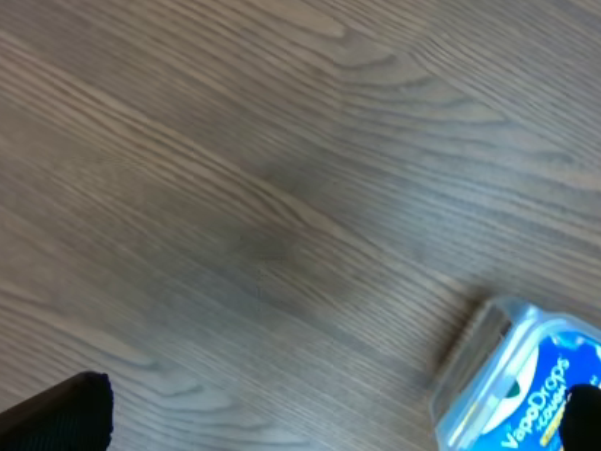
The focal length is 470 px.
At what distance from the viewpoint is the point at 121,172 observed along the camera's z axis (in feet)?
1.17

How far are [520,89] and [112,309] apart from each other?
1.111ft

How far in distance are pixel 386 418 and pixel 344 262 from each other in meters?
0.12

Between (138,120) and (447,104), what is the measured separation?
0.22 metres

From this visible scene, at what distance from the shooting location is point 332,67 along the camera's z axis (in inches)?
13.14

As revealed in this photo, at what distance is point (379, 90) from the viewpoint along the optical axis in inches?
13.07

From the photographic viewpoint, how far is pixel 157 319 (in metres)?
0.36

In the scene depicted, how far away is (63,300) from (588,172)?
0.40 meters

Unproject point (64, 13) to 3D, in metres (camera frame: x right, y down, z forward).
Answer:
(-0.167, -0.150, 0.349)

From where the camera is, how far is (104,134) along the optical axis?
1.162ft

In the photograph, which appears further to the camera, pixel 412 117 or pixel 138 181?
pixel 138 181

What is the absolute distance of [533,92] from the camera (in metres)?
0.32

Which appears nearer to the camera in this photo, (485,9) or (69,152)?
(485,9)

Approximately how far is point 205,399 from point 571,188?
31.4 centimetres

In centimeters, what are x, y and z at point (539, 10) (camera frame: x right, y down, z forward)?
(16.5, -14.9, 31.7)

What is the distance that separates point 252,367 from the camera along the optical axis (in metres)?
0.36

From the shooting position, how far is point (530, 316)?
0.26m

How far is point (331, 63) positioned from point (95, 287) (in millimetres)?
240

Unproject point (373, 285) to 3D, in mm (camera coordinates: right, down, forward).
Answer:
(54, 45, 345)

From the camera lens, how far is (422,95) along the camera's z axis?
0.33 meters

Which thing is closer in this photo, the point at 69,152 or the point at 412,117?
the point at 412,117
